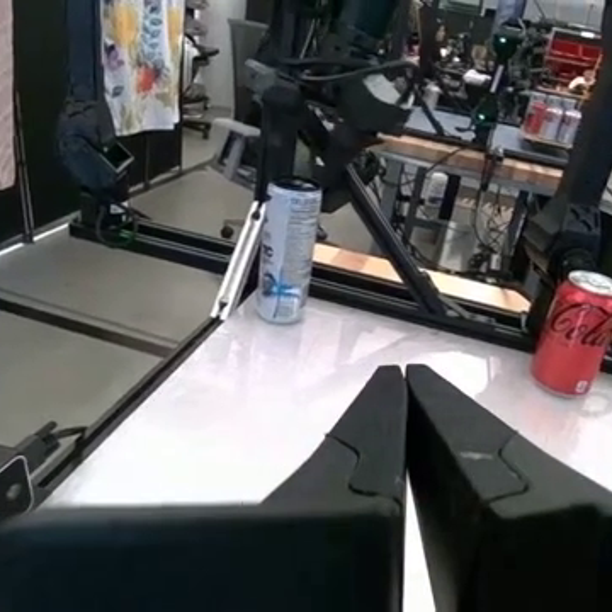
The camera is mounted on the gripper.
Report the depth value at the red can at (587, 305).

The red can at (587, 305) sits 549 millimeters from the camera.

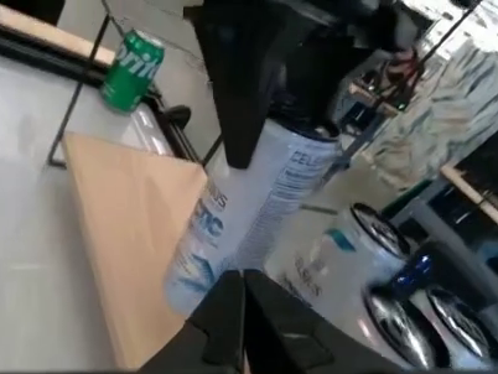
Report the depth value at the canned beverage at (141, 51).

The canned beverage at (141, 51) sits 587 millimeters from the camera.

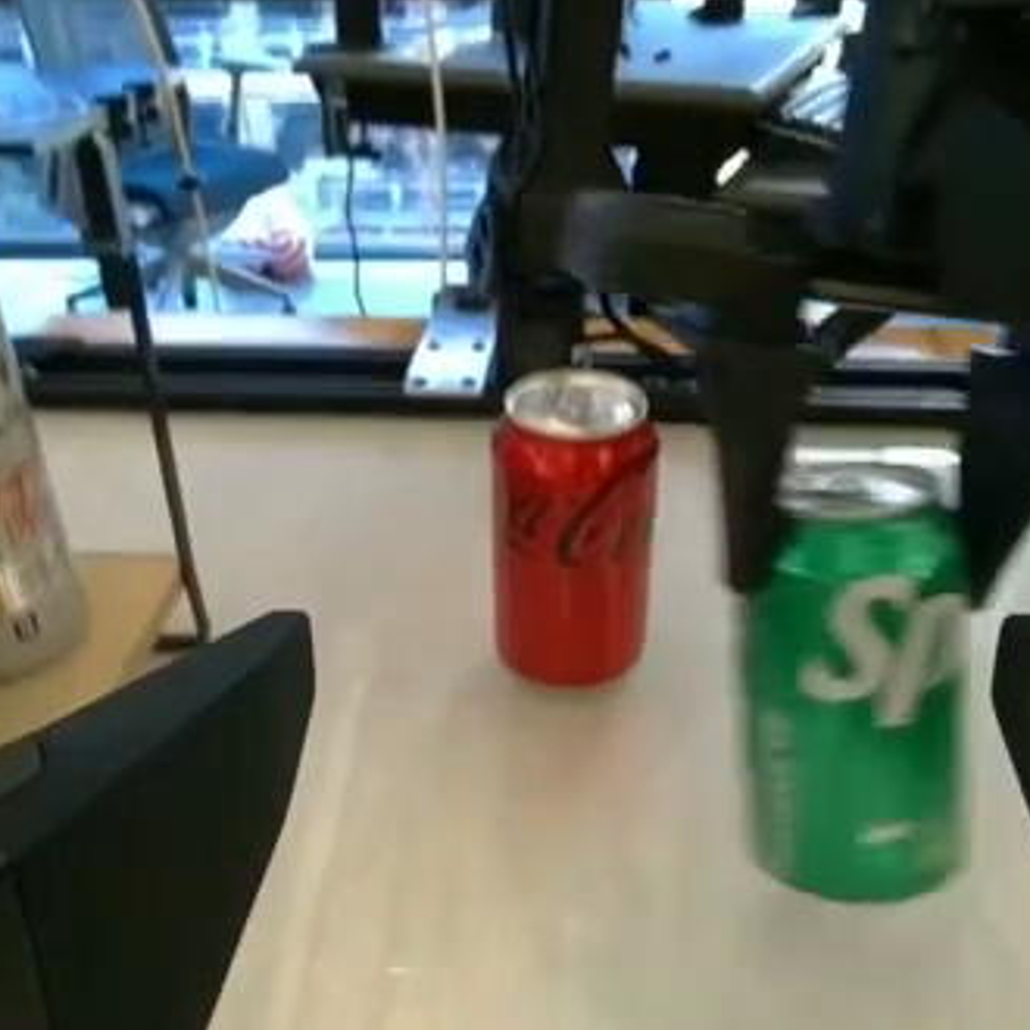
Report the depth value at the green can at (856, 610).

The green can at (856, 610) sits 251 millimeters from the camera.

